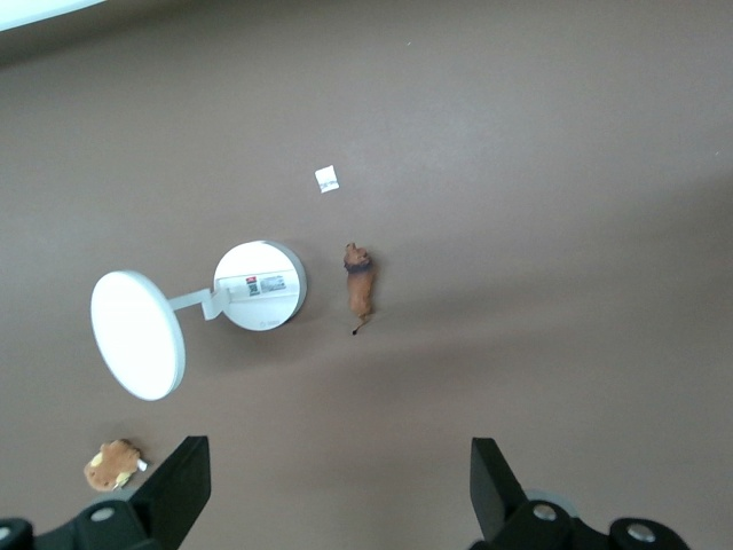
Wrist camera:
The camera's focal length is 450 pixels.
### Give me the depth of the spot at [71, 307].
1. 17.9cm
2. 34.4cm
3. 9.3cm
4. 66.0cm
4

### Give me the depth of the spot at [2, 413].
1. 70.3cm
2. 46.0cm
1

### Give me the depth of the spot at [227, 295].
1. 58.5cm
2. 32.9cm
1

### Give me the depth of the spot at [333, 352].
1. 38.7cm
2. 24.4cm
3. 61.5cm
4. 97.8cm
3

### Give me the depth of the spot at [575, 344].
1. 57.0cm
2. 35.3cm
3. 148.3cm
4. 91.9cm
1

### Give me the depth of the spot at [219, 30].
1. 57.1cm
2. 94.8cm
1

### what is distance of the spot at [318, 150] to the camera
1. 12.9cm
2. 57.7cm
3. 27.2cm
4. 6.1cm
2

